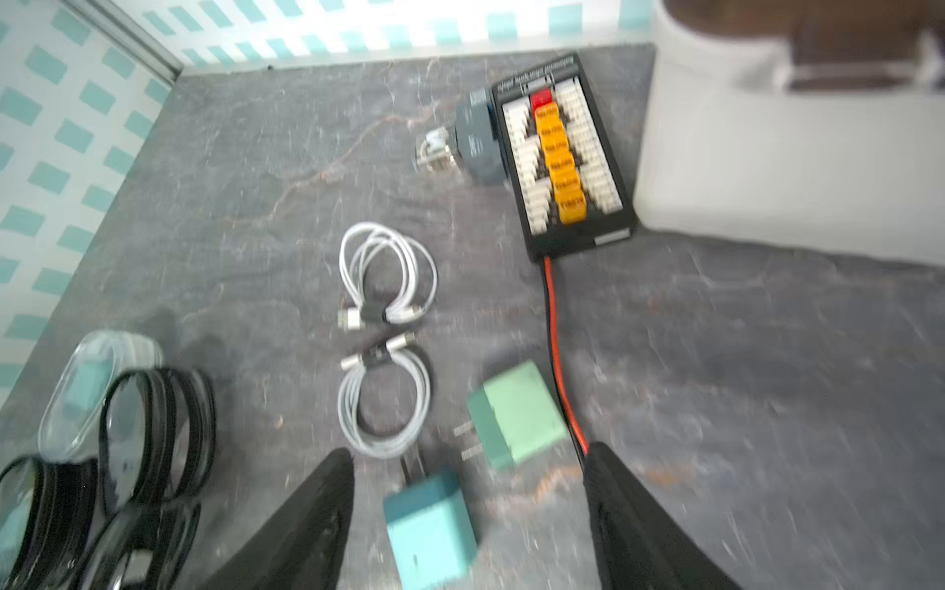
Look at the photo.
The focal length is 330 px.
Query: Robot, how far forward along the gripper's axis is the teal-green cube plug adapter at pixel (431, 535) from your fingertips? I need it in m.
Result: 0.039 meters
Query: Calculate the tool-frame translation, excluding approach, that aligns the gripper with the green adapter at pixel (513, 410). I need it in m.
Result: Right 0.026 meters, then down 0.050 meters
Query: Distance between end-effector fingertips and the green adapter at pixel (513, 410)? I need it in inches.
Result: 3.6 inches
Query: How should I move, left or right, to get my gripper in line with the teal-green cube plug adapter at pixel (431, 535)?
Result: Left
